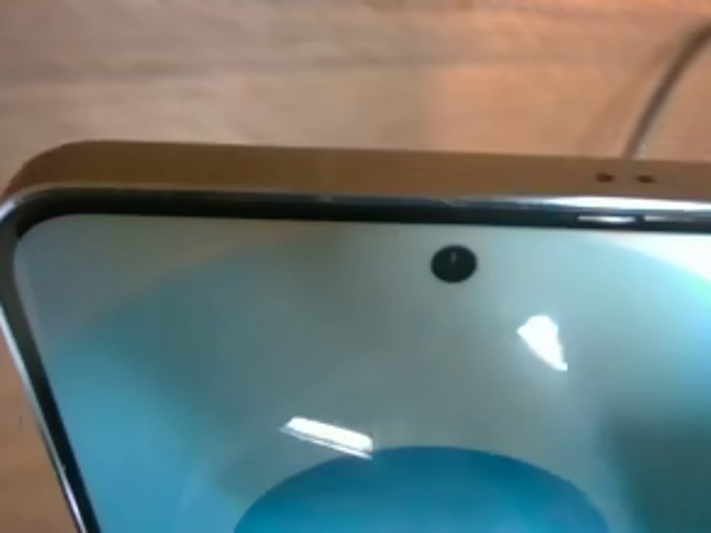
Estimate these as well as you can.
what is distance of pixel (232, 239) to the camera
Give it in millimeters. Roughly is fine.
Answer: 61
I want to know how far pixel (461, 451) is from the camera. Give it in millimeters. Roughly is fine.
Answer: 72
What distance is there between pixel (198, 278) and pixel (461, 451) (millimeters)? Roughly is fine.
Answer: 29
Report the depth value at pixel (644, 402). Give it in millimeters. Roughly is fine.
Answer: 68
